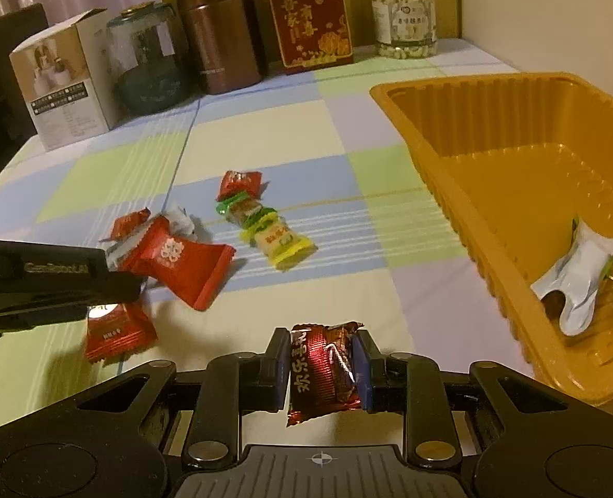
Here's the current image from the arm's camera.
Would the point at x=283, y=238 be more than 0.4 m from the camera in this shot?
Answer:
no
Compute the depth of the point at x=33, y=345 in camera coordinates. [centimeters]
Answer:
Roughly 23.2 cm.
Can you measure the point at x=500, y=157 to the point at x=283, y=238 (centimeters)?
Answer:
Approximately 20.1 cm.
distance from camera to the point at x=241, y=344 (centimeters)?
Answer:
Roughly 21.1 cm from the viewpoint.
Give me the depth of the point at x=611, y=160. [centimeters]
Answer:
24.3 cm.
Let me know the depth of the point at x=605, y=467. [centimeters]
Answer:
That's 4.2 cm.
